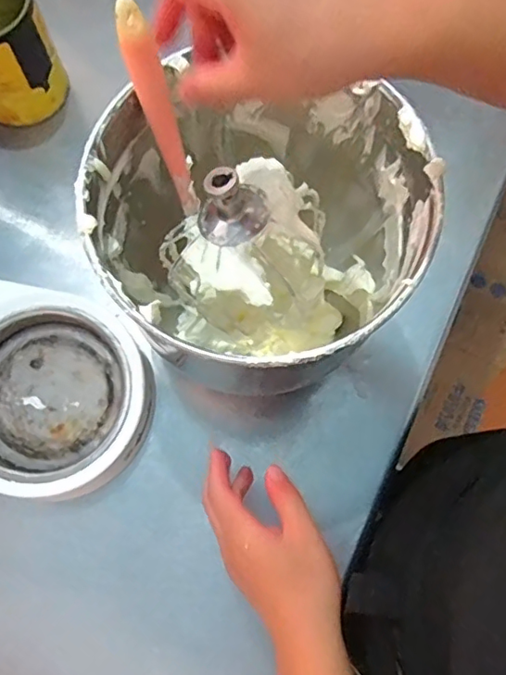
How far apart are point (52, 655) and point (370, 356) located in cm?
40.6

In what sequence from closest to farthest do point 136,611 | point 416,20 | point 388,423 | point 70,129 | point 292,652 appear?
point 416,20, point 292,652, point 136,611, point 388,423, point 70,129

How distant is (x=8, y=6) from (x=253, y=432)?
0.482 metres

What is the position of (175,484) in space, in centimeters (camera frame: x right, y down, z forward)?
(-7.2, 13.8, 50.8)

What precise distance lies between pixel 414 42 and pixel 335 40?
0.035m

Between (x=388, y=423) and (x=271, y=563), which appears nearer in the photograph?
(x=271, y=563)

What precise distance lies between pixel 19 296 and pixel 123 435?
0.167 m

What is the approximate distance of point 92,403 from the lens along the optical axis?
52.3cm

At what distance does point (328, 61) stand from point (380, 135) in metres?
0.158

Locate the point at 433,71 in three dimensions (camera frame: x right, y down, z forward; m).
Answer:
(0.084, -0.123, 0.272)

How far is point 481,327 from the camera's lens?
4.641 ft

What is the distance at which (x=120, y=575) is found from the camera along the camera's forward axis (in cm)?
49.5

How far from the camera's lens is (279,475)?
14.96 inches

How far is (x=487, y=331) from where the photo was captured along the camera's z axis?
1.414 metres

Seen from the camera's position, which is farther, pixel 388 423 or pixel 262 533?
pixel 388 423

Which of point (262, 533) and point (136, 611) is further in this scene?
point (136, 611)

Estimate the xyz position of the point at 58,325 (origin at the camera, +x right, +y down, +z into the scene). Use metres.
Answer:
(-0.190, -0.011, 0.542)

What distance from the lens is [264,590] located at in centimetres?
33.7

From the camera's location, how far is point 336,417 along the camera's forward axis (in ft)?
1.772

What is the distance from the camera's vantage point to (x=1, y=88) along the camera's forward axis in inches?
22.37

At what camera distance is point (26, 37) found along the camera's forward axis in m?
0.556

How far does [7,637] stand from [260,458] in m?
0.279

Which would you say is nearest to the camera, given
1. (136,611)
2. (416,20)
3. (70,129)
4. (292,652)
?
(416,20)
